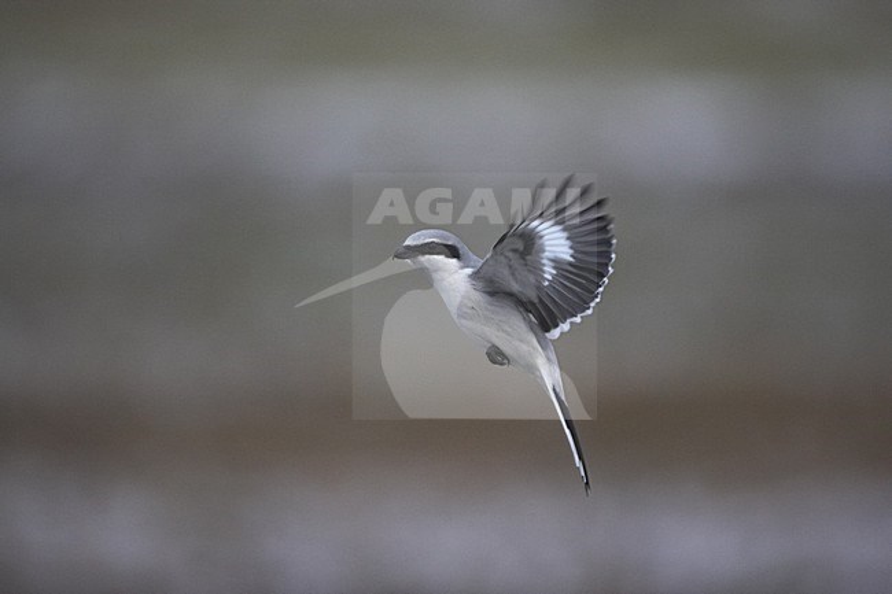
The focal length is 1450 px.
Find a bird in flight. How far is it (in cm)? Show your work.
Location: (526, 286)
Edge pixels: (540, 184), (586, 494)
Span in the image = √((586 - 540)² + (494 - 184)²) = 313 px
True span ≈ 24.0 cm
Depth = focal length × true span / span in the image = 1450 × 24.0 / 313 = 111.2 cm
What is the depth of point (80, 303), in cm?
146.1
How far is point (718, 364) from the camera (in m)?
1.447
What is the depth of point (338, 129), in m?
1.449
